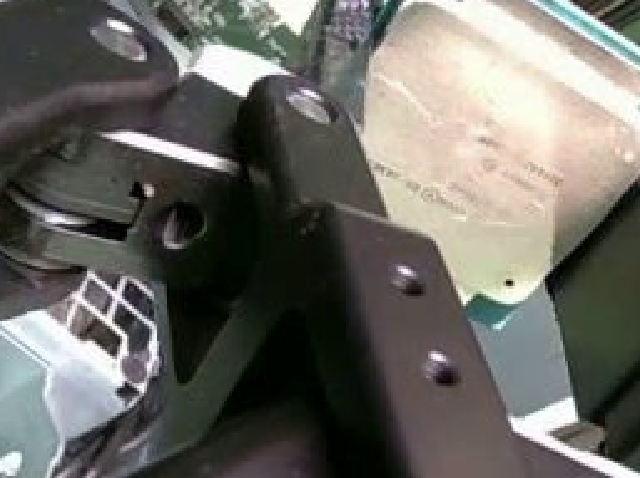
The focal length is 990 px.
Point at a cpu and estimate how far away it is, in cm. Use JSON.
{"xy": [514, 155], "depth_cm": 14.7}
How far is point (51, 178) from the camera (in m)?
0.103
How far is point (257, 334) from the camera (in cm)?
9.8
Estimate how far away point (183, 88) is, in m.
0.117
